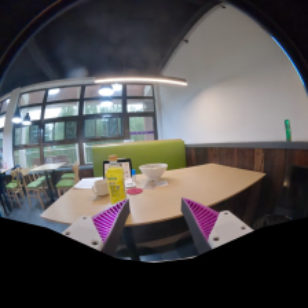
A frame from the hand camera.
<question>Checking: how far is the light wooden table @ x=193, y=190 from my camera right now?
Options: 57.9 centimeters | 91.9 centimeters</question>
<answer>57.9 centimeters</answer>
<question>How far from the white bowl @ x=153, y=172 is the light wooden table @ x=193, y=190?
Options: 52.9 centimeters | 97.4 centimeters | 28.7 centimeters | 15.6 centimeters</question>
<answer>28.7 centimeters</answer>
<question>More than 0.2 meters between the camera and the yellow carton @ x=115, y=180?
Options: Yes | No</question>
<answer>Yes</answer>
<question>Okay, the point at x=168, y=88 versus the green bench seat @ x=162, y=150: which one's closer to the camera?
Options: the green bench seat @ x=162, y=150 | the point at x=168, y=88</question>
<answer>the green bench seat @ x=162, y=150</answer>
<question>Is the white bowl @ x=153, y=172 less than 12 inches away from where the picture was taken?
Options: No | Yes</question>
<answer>No</answer>
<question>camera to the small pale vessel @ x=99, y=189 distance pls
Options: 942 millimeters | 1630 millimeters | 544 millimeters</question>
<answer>544 millimeters</answer>
